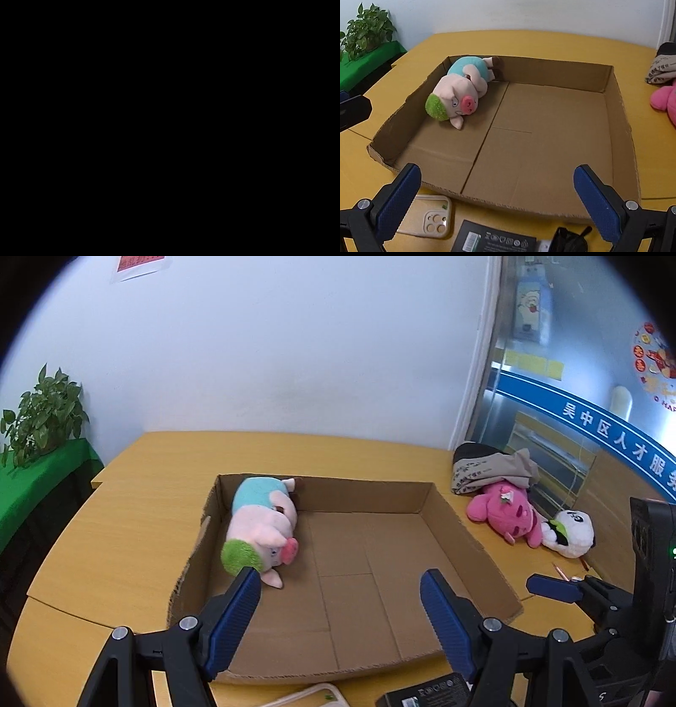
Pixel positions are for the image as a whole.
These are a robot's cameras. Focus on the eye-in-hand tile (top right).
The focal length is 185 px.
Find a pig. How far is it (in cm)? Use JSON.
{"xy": [460, 93], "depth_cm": 36.5}
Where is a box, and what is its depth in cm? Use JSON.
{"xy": [616, 96], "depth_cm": 32.2}
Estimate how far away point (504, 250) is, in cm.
17.8
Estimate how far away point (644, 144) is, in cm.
30.0
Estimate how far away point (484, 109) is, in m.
0.430
